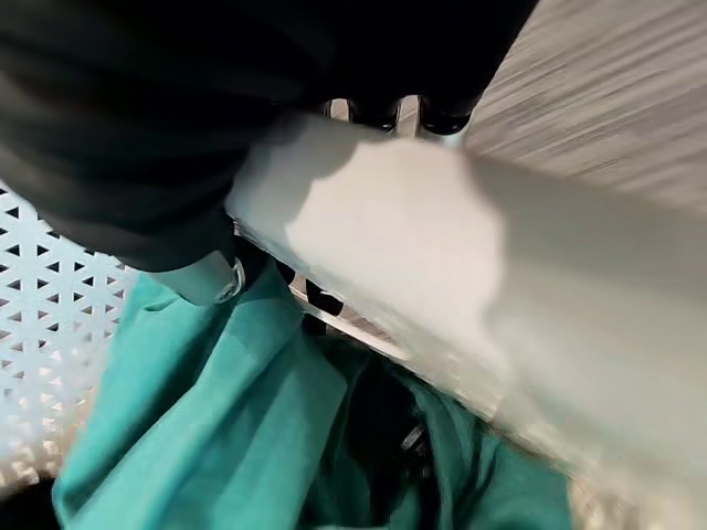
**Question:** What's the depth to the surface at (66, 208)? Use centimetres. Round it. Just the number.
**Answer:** 5

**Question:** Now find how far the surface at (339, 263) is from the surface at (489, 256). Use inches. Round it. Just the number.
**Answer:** 1

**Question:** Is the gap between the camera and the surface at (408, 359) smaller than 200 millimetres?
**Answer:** Yes.

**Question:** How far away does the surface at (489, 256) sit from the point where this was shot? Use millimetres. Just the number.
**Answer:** 54

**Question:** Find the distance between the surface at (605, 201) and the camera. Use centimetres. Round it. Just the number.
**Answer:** 5

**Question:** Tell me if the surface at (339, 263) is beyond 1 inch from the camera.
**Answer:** Yes.

